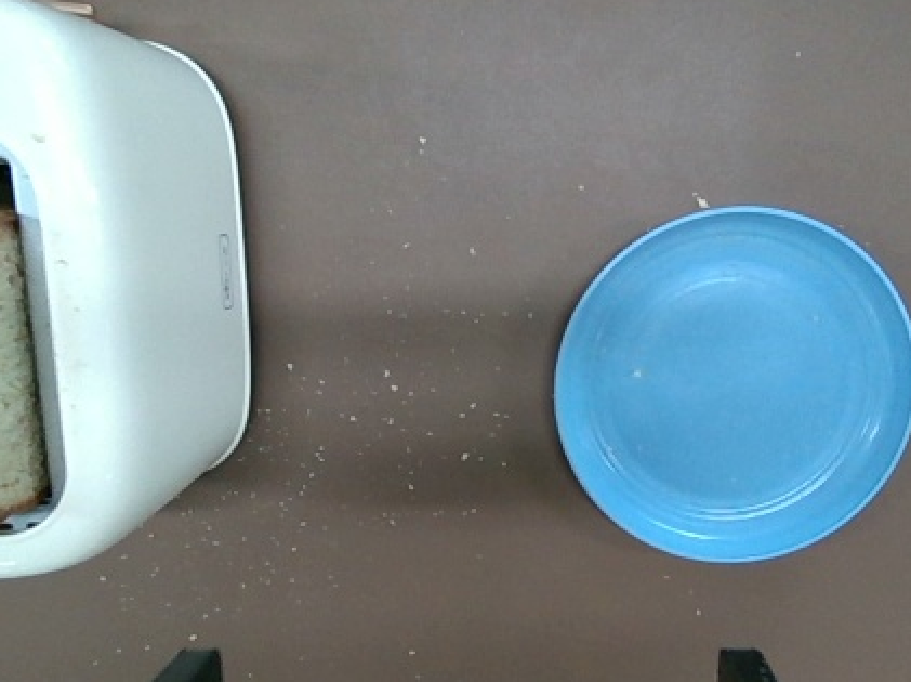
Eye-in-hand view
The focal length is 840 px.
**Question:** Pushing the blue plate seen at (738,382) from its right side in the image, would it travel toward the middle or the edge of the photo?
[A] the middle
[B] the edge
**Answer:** A

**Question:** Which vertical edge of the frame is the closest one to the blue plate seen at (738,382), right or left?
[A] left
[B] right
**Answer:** B

